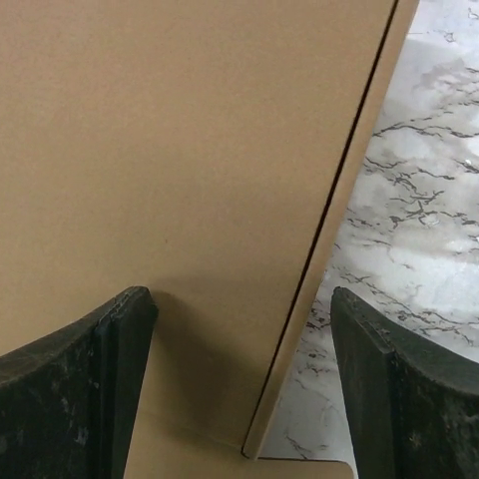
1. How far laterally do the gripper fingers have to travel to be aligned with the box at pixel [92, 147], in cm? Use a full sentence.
The side offset from the fingertips to the box at pixel [92, 147] works out to 6 centimeters left.
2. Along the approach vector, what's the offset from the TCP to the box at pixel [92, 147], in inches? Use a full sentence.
The axial distance from the jaws to the box at pixel [92, 147] is 2 inches.
